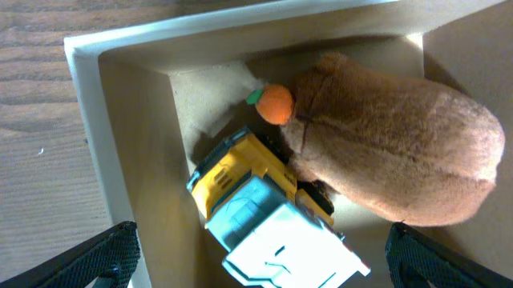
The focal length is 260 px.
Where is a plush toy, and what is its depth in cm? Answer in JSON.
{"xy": [390, 137], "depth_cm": 10.9}
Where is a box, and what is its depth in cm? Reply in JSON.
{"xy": [173, 105], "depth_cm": 18.0}
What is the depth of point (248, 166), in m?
0.137
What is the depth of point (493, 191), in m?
0.141
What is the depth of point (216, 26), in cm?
8.9
